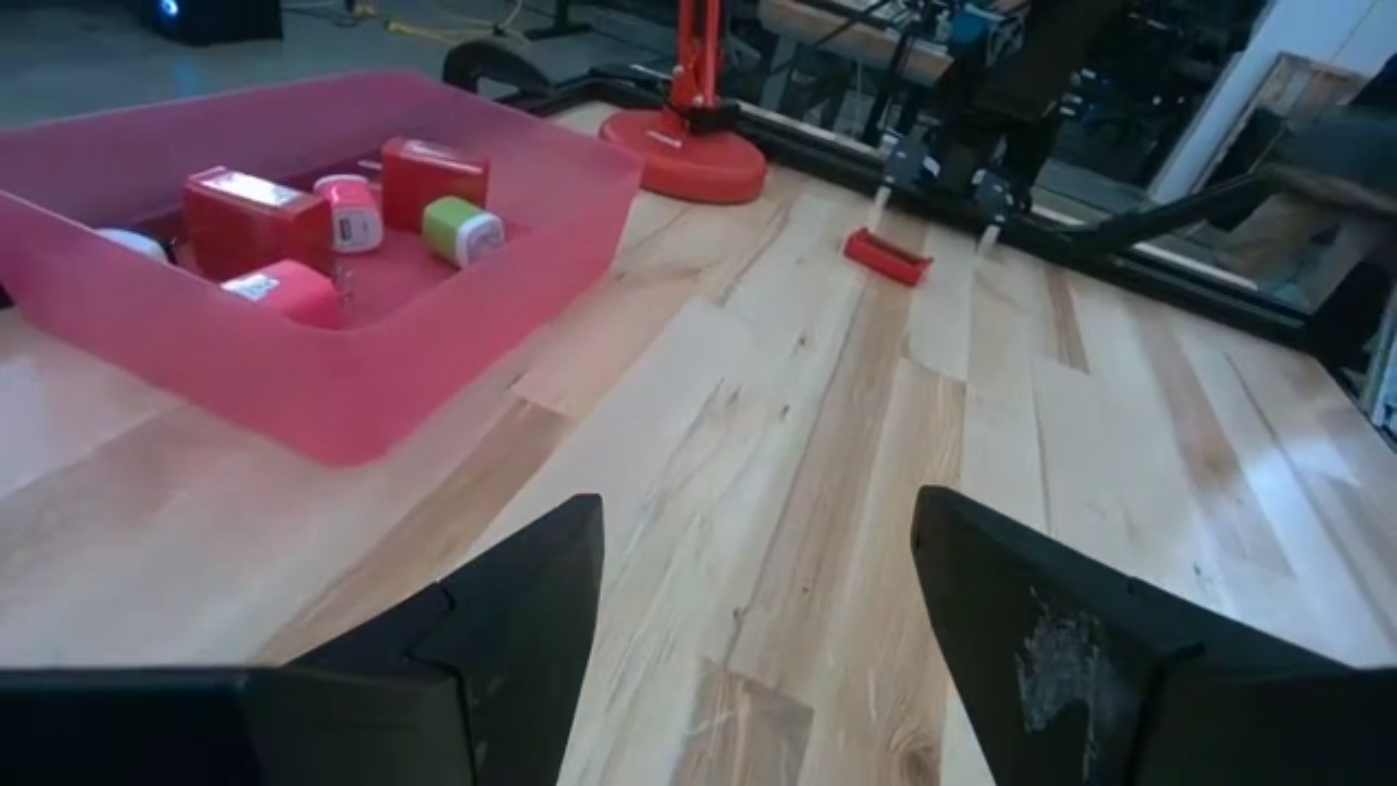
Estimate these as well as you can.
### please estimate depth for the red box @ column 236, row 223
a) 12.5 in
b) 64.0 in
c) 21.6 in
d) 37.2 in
a) 12.5 in

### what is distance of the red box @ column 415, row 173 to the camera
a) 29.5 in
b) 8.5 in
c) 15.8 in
c) 15.8 in

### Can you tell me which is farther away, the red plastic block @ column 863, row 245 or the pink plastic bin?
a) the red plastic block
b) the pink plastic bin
a) the red plastic block

